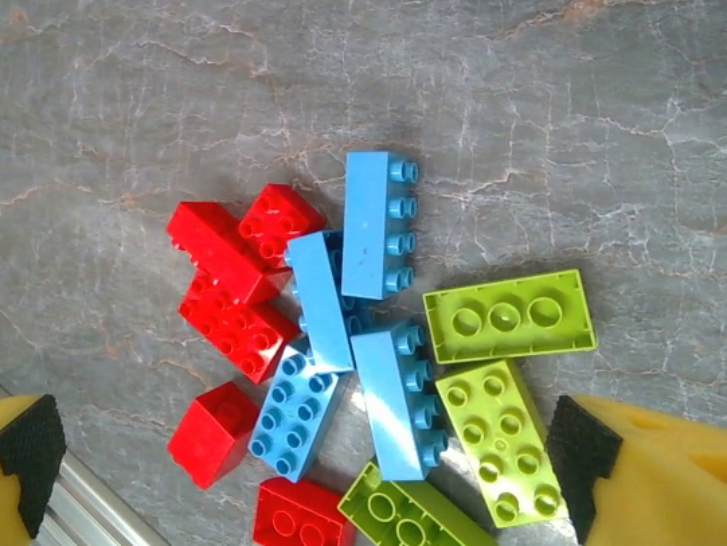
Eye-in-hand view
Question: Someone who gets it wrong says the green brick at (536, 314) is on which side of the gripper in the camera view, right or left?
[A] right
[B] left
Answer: B

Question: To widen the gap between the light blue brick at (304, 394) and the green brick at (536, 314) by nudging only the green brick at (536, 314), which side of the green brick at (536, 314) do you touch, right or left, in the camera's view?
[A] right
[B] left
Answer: B

